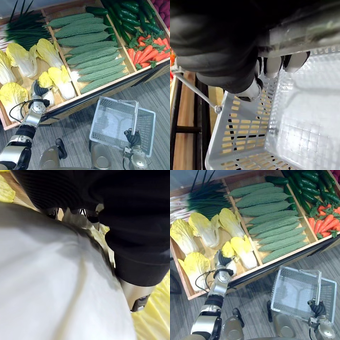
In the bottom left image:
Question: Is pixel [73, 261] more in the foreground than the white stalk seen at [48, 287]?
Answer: No

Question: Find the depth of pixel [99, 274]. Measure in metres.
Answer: 0.072m

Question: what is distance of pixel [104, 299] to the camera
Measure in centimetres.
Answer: 6.5cm

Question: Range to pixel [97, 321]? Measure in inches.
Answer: 2.3in

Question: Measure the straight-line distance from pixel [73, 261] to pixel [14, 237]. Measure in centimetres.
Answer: 4.3cm

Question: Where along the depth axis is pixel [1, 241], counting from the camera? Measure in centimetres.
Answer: 7.1cm

